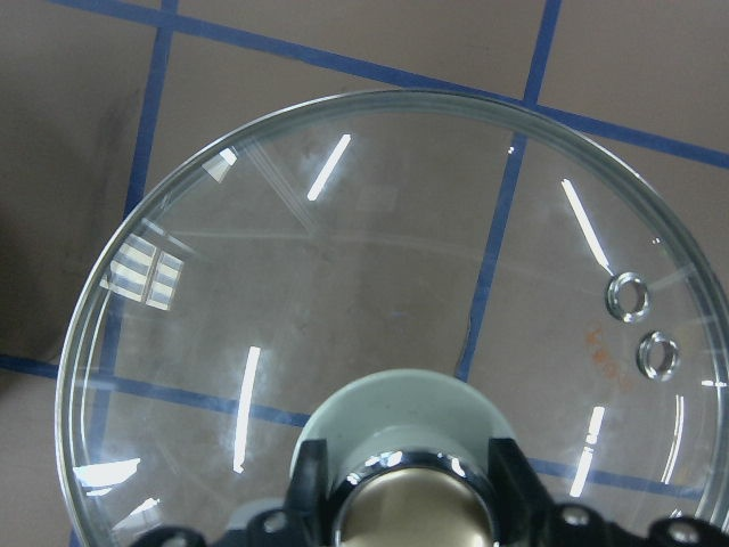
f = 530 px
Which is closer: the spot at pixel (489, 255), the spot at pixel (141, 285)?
The spot at pixel (141, 285).

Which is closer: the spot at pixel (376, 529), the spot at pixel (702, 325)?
The spot at pixel (376, 529).

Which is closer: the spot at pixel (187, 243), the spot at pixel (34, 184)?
The spot at pixel (187, 243).

